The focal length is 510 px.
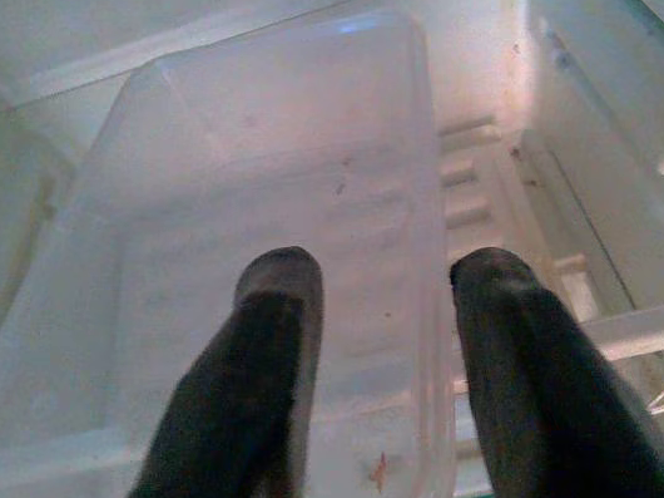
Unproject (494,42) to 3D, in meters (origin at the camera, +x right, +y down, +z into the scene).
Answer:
(0.097, -0.124, 0.300)

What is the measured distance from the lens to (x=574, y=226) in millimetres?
318

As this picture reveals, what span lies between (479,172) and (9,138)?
308mm

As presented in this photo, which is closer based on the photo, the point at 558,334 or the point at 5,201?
the point at 558,334

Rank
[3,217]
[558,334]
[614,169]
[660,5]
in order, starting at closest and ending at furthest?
1. [558,334]
2. [660,5]
3. [614,169]
4. [3,217]

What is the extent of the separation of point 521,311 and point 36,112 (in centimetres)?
33.2

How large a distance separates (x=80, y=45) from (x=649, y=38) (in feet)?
0.908

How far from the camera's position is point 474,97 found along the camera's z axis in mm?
338

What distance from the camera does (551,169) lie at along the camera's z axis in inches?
13.29

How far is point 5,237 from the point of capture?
335mm

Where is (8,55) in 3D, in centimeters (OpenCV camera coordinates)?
(-17.8, -10.6, 28.6)

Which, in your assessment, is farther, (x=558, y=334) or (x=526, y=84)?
(x=526, y=84)

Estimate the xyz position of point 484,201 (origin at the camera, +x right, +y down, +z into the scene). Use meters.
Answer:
(0.103, -0.032, 0.343)

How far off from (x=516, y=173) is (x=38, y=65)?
0.303 meters

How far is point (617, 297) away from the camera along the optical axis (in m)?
0.284

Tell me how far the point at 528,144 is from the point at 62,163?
32.1 cm

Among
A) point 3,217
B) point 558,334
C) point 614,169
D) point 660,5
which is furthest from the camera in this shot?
point 3,217

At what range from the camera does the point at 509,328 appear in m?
0.070

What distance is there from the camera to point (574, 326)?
70 millimetres

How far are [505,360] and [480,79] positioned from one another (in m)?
0.293

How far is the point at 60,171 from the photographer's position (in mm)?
352

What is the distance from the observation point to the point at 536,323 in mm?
69

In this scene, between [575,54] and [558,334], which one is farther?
[575,54]
